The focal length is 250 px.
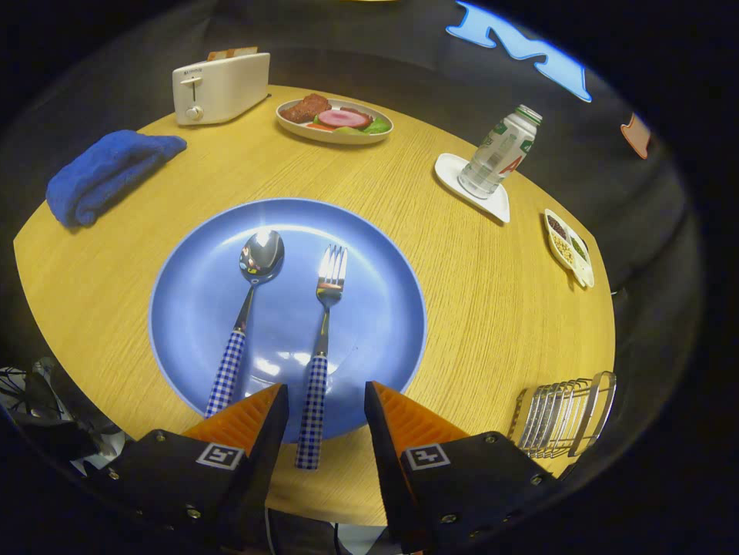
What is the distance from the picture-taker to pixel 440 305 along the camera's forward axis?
0.814 ft

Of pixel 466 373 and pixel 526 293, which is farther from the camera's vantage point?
pixel 526 293

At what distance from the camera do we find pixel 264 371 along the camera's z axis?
0.164 metres

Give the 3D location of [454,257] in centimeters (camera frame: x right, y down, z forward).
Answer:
(10.1, -2.8, 28.7)

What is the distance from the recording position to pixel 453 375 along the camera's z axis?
21.6 cm

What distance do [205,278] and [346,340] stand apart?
0.438ft

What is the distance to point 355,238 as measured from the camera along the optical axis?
0.233 m

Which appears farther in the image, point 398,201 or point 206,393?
point 398,201

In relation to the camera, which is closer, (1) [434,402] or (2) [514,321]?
(1) [434,402]

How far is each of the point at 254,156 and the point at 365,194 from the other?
0.164 meters

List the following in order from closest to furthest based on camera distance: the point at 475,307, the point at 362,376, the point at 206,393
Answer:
the point at 206,393 → the point at 362,376 → the point at 475,307

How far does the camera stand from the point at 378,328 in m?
0.207

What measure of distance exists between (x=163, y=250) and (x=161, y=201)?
0.086 meters

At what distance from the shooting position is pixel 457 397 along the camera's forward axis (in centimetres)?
20.7

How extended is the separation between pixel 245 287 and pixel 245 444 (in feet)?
0.495

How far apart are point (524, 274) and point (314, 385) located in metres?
0.326

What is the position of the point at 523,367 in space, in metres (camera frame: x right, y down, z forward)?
(0.191, 0.119, 0.246)

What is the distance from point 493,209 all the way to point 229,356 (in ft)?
1.328

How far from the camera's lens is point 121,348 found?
5.23 inches

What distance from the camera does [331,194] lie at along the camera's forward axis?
0.274 m

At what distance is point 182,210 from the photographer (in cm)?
21.1

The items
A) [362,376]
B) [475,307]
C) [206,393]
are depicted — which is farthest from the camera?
[475,307]

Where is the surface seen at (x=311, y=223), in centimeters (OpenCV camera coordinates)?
(-5.3, -5.9, 22.7)
